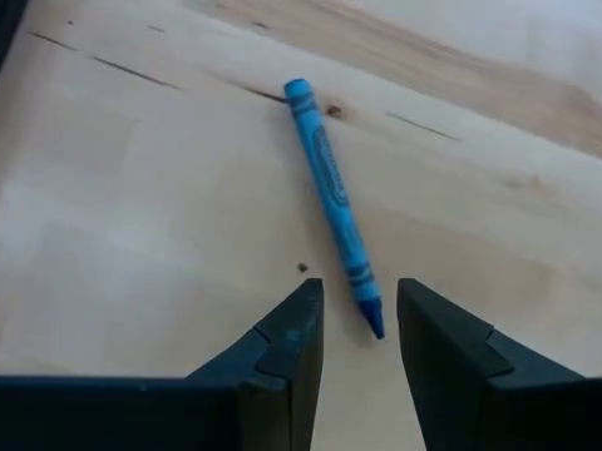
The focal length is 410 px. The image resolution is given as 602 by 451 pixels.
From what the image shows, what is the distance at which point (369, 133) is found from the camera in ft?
0.465

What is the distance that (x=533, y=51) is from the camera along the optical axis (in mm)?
141

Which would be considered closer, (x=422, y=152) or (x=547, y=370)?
(x=547, y=370)

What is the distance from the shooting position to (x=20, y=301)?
0.144 meters

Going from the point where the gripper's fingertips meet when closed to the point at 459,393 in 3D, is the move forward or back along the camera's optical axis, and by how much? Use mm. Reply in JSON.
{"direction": "back", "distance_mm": 43}

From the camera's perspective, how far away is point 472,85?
0.141m

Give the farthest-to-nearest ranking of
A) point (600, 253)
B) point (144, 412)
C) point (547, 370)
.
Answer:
point (600, 253), point (547, 370), point (144, 412)

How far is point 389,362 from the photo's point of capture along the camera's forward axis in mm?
138

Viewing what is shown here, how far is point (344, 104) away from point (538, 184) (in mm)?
75

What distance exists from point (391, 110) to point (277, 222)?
0.184 feet

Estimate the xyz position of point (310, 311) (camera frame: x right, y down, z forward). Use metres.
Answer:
(0.002, 0.017, 0.082)

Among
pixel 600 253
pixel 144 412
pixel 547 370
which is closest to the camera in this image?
pixel 144 412

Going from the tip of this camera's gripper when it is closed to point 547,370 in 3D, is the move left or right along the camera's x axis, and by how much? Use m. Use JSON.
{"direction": "right", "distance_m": 0.020}

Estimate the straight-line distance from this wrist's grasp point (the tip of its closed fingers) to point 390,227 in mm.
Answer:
40

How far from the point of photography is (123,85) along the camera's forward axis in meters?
0.146

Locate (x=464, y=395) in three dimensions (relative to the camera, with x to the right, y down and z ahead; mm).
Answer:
(27, 28, 64)

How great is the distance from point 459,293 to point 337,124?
7.3 centimetres

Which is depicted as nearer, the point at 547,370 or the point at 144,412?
the point at 144,412

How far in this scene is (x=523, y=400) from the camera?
0.160 ft

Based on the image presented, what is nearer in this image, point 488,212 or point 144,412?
point 144,412

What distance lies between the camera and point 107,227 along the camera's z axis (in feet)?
0.472

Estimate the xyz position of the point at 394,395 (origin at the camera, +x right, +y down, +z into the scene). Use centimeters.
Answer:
(3.2, 5.9, 13.8)

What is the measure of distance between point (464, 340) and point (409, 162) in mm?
84

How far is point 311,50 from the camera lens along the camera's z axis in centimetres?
14.4

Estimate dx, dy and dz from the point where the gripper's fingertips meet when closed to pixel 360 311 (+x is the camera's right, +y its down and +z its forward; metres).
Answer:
(0.003, 0.010, 0.031)

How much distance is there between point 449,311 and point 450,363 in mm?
15

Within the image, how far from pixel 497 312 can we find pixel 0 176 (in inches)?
7.04
